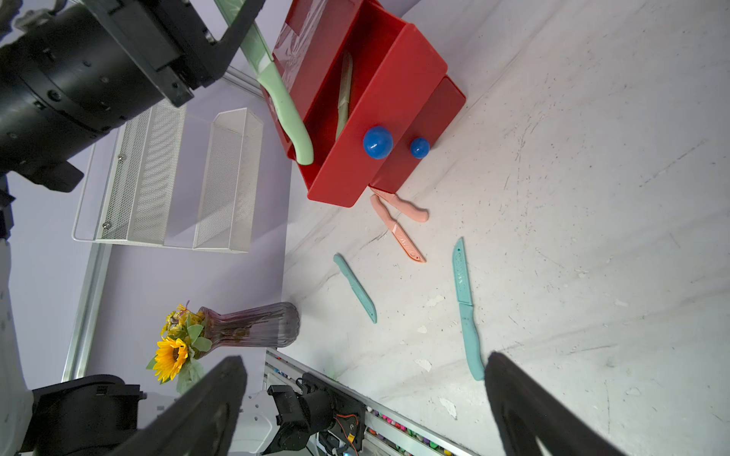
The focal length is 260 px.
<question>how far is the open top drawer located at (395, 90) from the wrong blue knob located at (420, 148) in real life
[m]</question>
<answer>0.162 m.</answer>
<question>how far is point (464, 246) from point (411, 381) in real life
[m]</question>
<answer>0.213 m.</answer>
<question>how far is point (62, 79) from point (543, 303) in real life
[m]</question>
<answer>0.449 m.</answer>
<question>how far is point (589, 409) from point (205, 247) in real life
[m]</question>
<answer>0.686 m.</answer>
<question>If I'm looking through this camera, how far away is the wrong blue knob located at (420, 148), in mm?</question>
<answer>399 mm.</answer>
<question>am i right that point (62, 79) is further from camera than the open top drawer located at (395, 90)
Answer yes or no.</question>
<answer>No.</answer>
